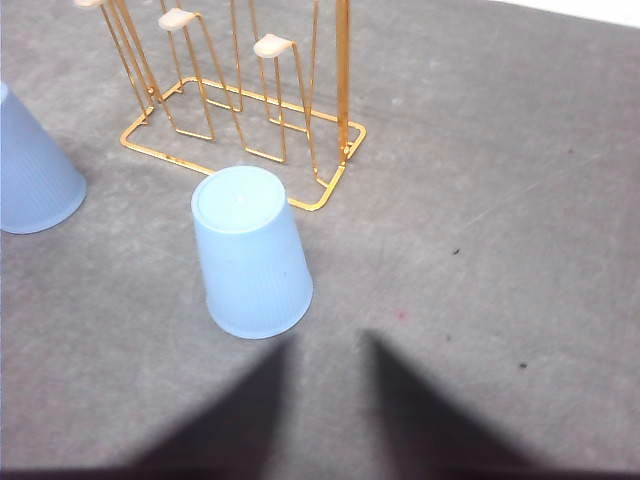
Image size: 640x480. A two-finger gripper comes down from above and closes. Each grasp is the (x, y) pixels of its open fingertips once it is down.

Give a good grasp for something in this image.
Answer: [[183, 256], [310, 226]]

